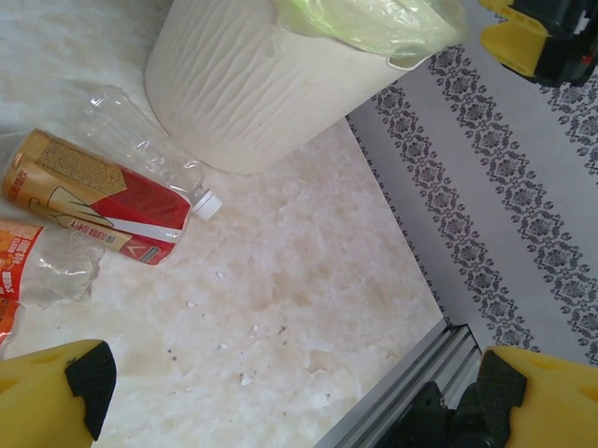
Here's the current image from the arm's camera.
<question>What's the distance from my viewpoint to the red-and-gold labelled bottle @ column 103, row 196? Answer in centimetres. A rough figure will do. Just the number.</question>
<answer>30</answer>
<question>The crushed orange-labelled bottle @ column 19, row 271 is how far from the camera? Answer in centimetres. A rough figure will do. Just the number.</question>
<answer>24</answer>
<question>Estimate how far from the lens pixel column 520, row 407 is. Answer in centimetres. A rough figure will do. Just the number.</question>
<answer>8</answer>
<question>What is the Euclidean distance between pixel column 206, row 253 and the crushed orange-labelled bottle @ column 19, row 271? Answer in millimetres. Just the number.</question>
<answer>193</answer>
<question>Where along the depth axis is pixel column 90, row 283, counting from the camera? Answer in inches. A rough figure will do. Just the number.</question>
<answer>11</answer>
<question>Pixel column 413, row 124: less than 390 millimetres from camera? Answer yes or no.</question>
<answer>No.</answer>
